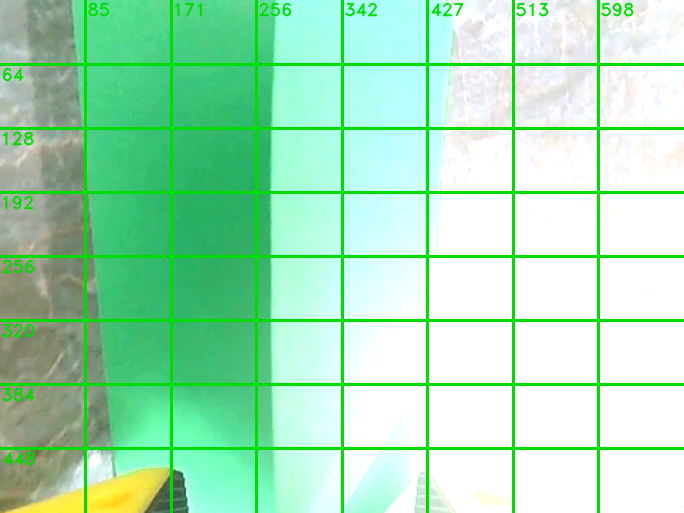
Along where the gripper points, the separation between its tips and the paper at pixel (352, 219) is 5.2 cm.
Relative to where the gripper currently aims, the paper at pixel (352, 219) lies 1.1 cm right and 2.8 cm up.
